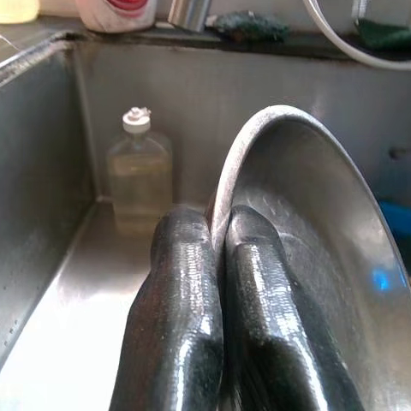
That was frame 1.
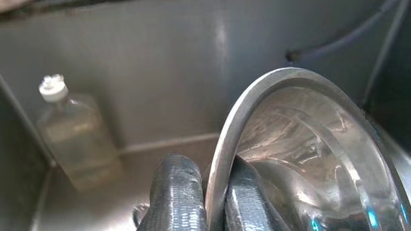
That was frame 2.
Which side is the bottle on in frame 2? Left.
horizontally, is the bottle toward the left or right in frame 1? Left.
